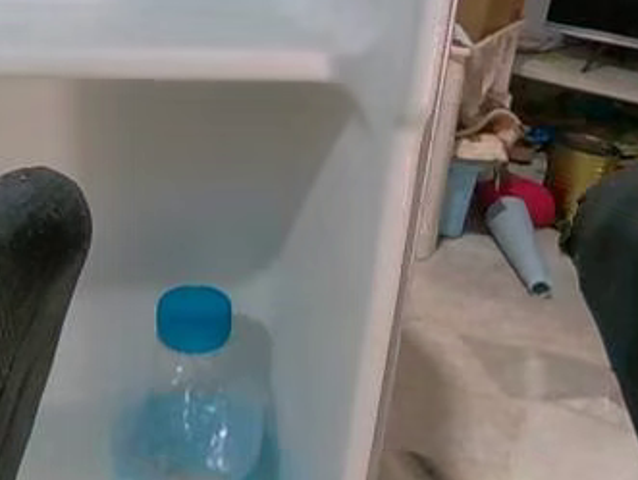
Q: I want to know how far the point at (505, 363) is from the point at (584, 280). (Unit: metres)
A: 1.150 metres
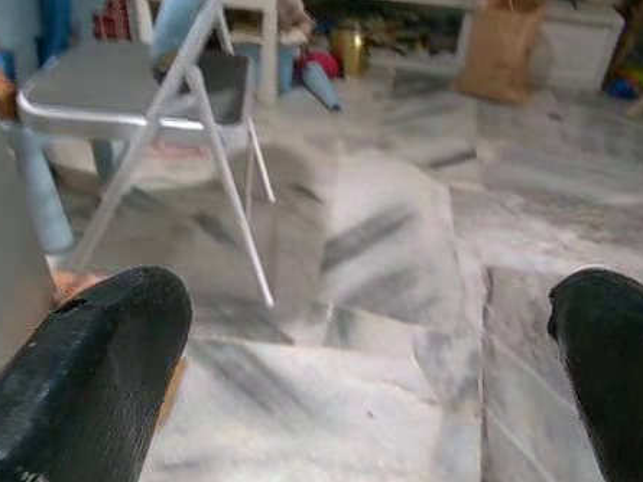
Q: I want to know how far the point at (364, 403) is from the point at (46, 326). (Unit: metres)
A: 1.024 metres
